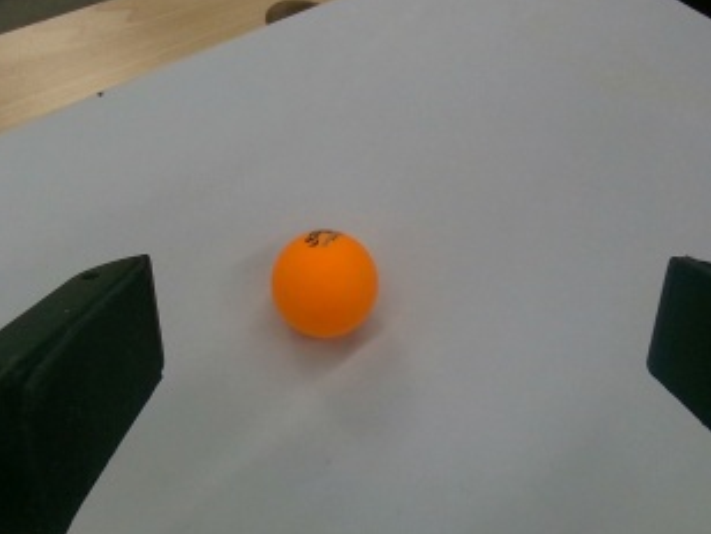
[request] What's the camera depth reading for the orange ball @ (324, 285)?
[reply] 17.6 cm.
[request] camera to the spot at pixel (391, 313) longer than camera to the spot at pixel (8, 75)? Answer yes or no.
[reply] No.
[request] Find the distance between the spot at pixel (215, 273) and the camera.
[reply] 20.9 cm.
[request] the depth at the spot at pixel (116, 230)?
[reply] 21.4 cm.
